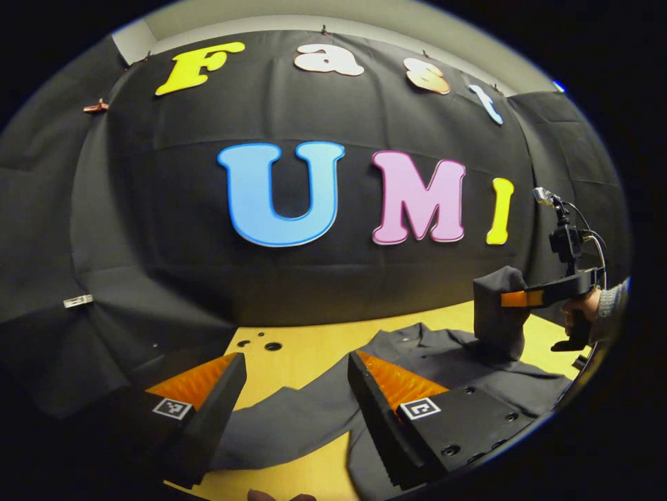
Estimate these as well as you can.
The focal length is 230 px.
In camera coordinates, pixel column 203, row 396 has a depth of 6.8 centimeters.
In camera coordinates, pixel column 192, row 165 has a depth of 45.9 centimeters.
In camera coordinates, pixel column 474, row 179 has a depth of 68.1 centimeters.
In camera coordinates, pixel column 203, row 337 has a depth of 59.8 centimeters.
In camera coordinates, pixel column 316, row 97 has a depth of 50.2 centimeters.
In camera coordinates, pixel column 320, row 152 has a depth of 53.9 centimeters.
